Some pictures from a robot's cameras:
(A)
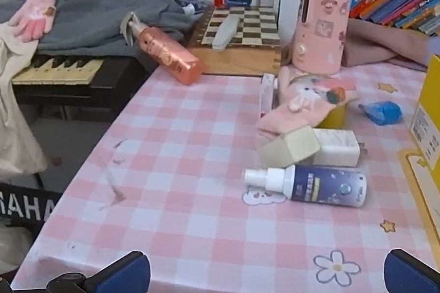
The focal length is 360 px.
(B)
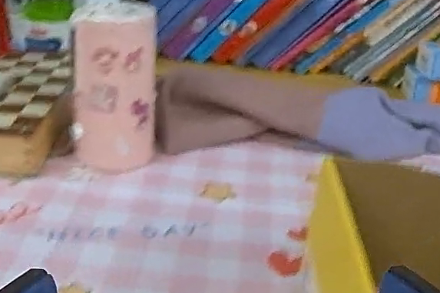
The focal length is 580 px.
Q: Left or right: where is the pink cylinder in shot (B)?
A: left
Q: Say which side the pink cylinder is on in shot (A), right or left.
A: right
